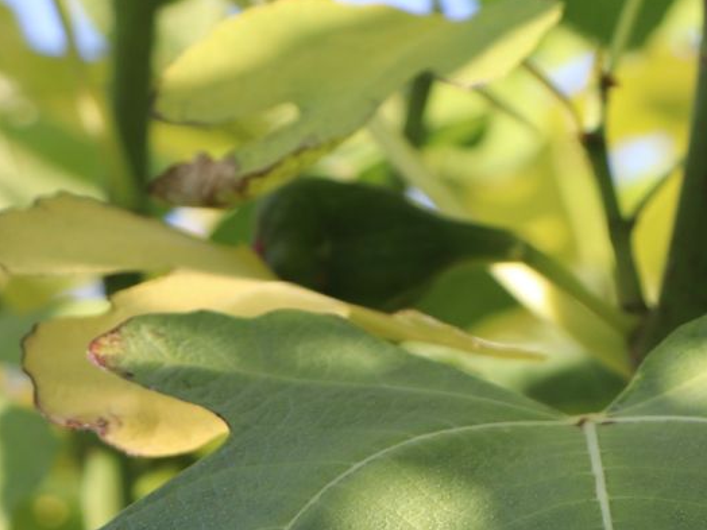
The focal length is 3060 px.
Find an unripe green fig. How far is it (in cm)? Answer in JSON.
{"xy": [364, 242], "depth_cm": 57.4}
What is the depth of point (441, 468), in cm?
49.7
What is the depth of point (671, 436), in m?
0.502
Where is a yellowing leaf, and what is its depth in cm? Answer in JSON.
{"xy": [161, 411], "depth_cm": 53.5}
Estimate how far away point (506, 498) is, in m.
0.493
